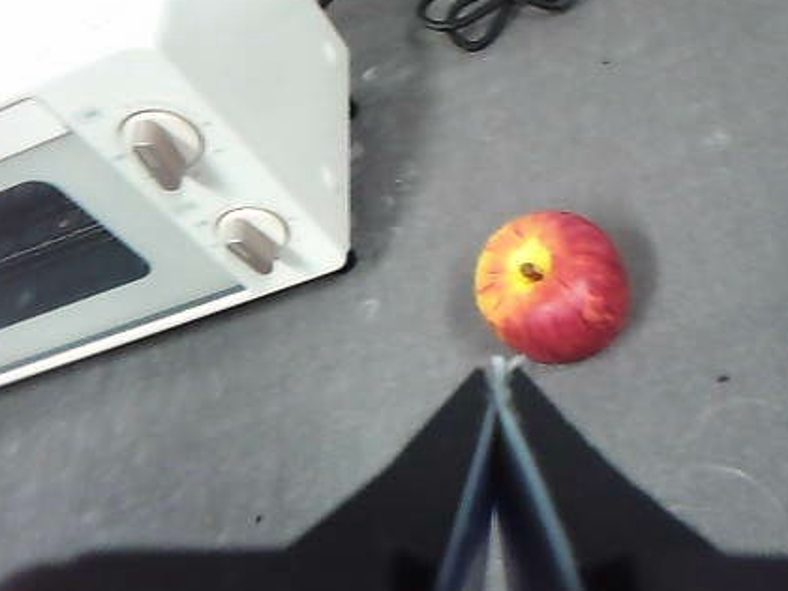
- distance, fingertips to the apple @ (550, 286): 0.259 metres
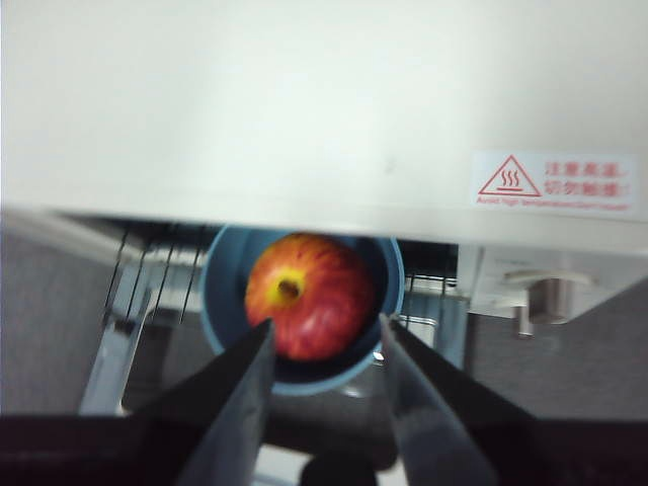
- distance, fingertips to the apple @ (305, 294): 0.107 metres
